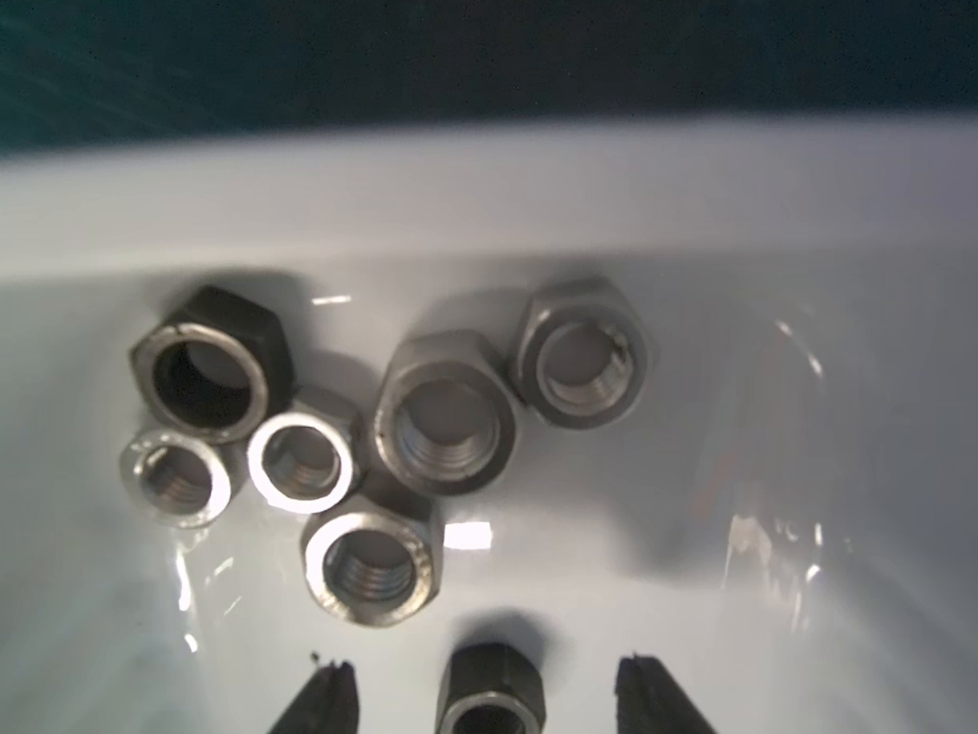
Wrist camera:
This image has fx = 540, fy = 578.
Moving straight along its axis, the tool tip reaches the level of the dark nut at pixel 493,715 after 0.01 m.
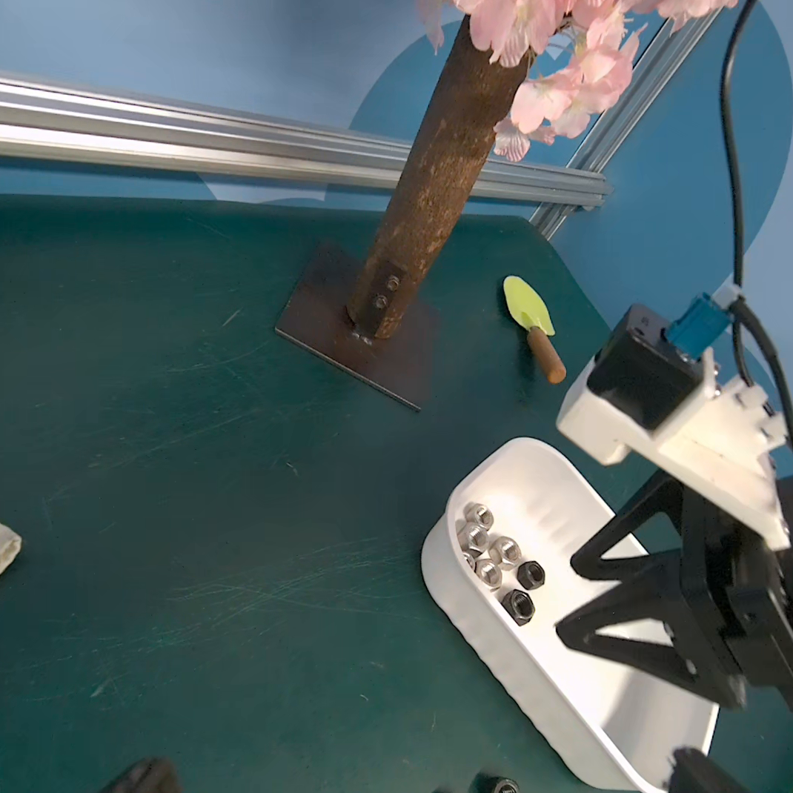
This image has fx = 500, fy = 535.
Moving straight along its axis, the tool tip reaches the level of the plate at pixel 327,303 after 0.38 m.
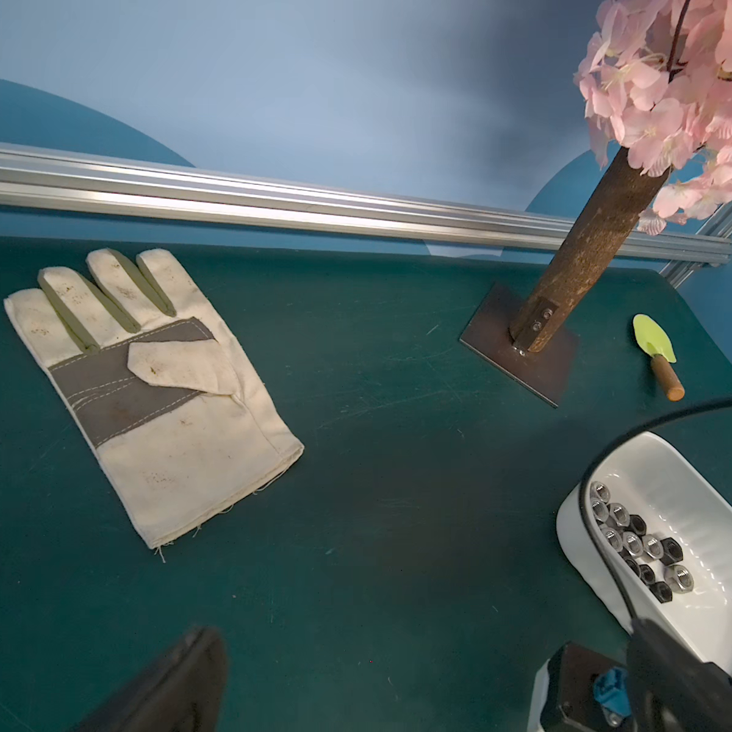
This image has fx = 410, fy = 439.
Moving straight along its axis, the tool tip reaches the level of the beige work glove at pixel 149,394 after 0.23 m.
